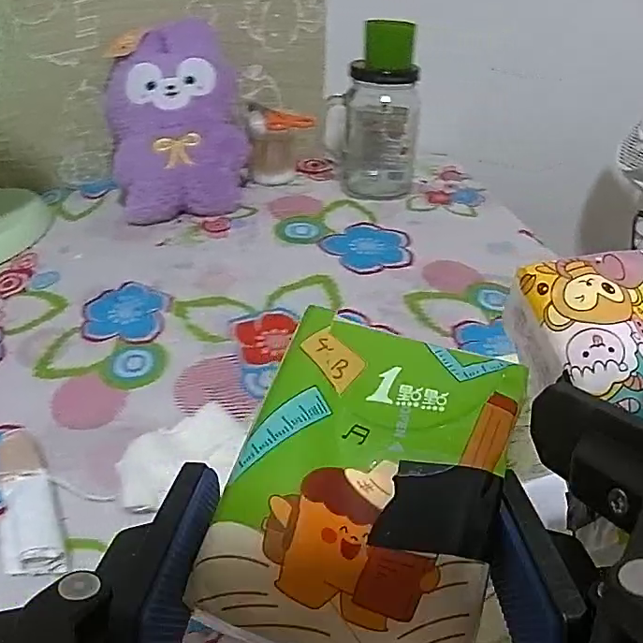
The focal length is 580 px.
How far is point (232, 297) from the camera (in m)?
0.45
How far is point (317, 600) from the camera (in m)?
0.09
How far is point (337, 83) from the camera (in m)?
0.66
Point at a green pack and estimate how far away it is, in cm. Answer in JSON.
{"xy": [361, 415], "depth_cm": 11.2}
